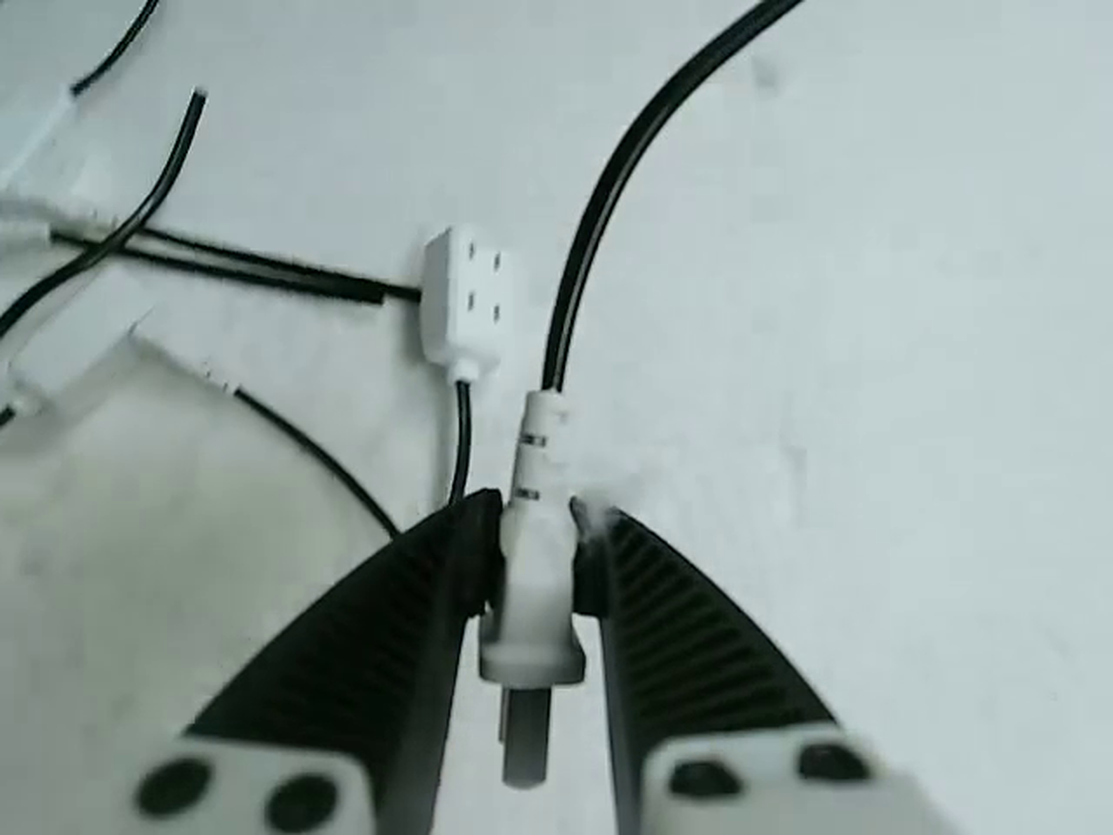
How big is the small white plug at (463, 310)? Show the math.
Real size ~ 5.5 cm
Edge pixels: (462, 380), (466, 229)
Apparent size = sqrt((466 - 462)**2 + (380 - 229)**2) = 151 px
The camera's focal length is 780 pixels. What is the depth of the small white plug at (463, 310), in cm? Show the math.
Distance from the camera = focal length * real size / apparent size = 780 * 5.5 / 151 = 28.4 cm
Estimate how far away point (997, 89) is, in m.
0.367
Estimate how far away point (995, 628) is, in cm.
27.1
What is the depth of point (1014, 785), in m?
0.251
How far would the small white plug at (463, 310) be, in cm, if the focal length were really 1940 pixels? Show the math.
Distance from the camera = focal length * real size / apparent size = 1940 * 5.5 / 151 = 70.7 cm
